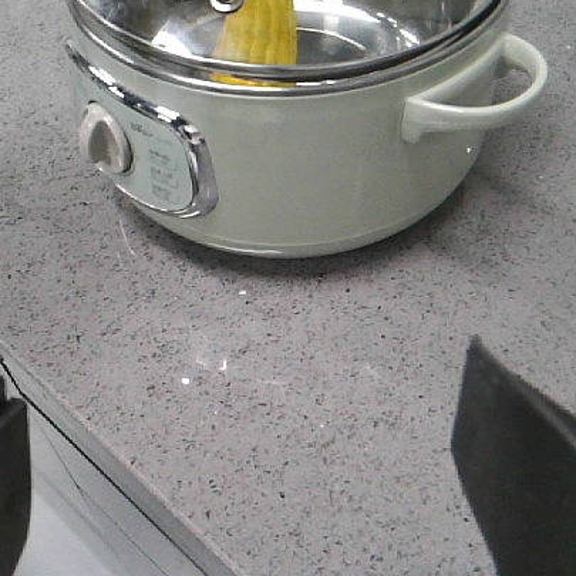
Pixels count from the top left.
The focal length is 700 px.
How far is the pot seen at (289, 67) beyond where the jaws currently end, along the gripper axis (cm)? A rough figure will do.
21 cm
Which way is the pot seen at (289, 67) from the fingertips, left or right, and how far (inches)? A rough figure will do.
1 in to the right
